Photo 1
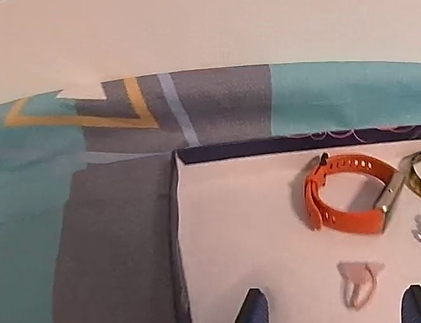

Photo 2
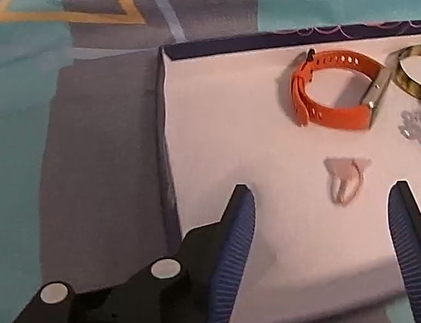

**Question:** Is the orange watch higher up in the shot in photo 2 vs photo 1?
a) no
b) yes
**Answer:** b

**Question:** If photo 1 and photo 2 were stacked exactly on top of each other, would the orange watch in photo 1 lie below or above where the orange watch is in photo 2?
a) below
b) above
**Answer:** a

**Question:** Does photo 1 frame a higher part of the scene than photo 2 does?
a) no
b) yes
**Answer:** b

